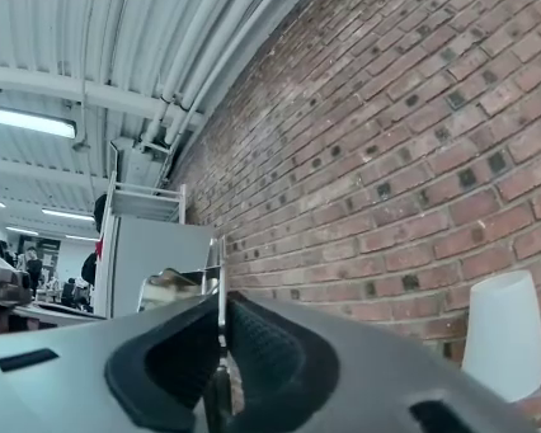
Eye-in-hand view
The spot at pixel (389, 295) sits 17.6 in from the camera.
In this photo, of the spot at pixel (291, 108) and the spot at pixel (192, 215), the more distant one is the spot at pixel (192, 215).
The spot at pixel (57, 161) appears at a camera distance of 67.3 in.
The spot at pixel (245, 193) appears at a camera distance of 37.1 in.
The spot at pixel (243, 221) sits 36.8 in from the camera.
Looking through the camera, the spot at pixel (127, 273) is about 24.8 in away.
